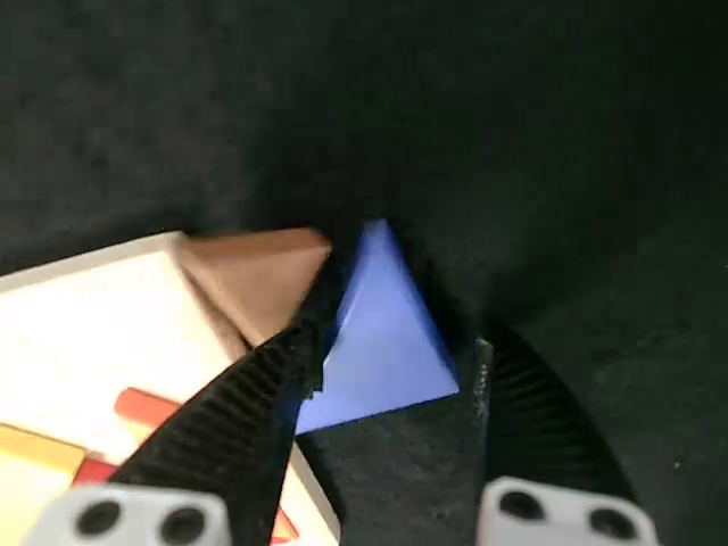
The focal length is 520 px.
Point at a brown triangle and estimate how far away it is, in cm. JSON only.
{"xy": [256, 279], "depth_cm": 10.8}
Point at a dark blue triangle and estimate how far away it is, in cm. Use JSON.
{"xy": [381, 324], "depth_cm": 11.9}
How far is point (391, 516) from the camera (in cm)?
17.3
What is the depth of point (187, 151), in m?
0.104
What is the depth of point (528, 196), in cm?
10.9
